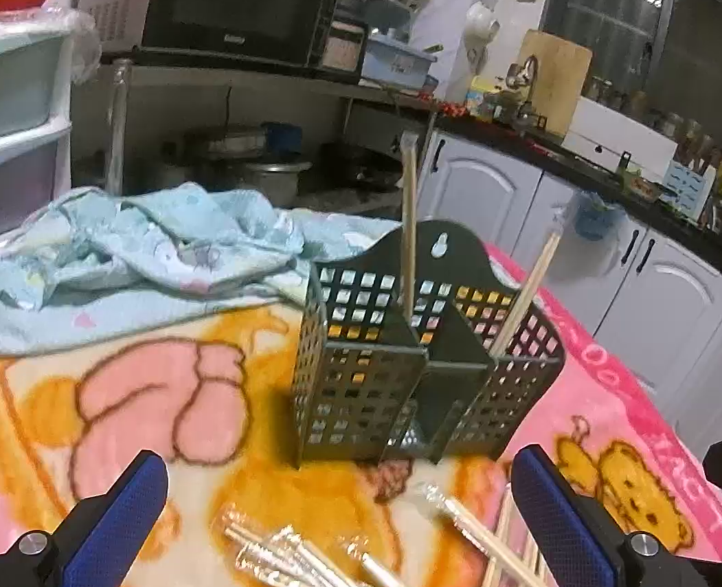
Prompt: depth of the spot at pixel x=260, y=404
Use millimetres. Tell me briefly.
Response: The depth is 314 mm.

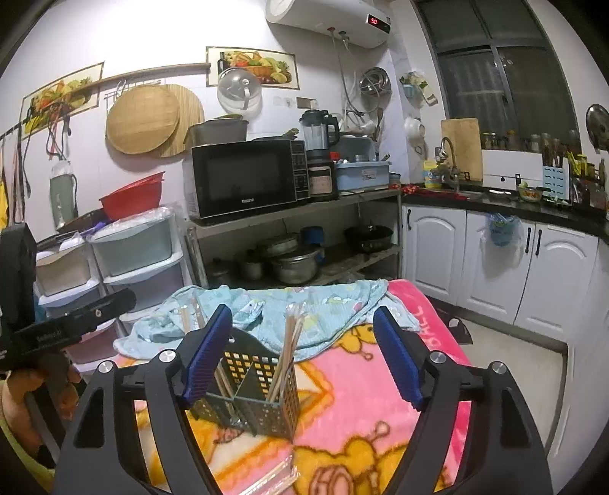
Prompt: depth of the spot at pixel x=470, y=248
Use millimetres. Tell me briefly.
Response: The depth is 1033 mm.

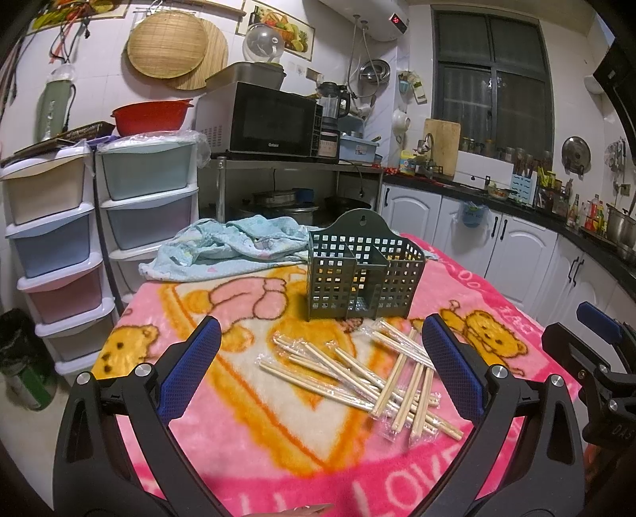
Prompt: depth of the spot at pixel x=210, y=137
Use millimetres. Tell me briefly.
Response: The depth is 795 mm.

